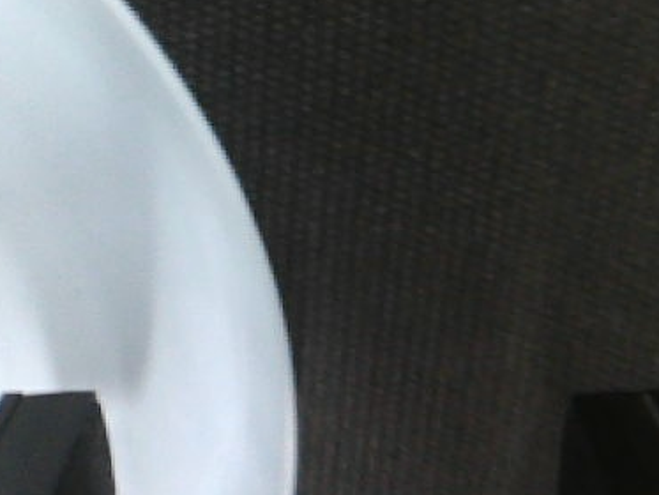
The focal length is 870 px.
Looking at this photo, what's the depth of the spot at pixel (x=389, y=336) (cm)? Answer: 13.3
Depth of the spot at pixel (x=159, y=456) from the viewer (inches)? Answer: 5.4
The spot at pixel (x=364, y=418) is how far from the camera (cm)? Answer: 13.7
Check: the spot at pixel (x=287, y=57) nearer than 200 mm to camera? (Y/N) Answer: Y.
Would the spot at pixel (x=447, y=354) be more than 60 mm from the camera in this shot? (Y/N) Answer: Y.
